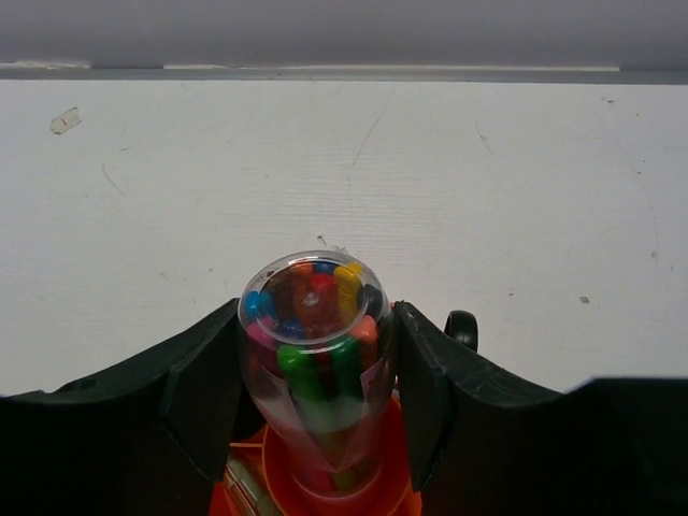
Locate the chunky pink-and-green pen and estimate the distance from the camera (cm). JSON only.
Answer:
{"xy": [311, 324], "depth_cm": 12.3}

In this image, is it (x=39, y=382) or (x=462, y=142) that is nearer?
(x=39, y=382)

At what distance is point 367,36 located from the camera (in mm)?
398

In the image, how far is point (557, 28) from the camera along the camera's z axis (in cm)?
38.6

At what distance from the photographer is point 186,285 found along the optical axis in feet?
1.062

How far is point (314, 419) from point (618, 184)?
35.6cm

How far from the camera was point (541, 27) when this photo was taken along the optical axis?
38.6cm

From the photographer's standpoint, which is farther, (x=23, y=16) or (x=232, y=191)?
(x=23, y=16)

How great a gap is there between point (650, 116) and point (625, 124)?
0.027m

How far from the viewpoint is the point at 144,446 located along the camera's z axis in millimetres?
72

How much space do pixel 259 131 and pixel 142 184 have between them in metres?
0.111

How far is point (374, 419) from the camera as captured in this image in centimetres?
13.5

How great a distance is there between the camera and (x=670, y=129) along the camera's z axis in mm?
376

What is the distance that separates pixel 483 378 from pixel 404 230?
267 mm

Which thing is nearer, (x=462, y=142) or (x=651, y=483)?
(x=651, y=483)

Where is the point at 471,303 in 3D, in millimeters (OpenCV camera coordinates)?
(102, 31, 316)

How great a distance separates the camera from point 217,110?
39.1cm

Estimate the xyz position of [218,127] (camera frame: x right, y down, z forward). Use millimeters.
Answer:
(-106, -123, 383)
